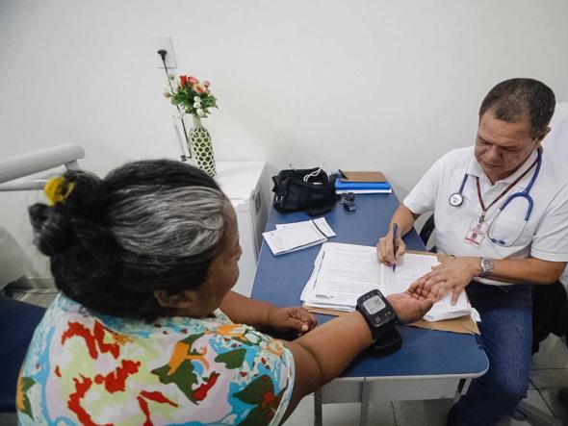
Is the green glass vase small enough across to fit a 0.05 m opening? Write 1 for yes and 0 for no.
0
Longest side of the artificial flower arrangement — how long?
0.18 m
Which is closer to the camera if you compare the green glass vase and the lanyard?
the lanyard
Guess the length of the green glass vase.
0.24 m
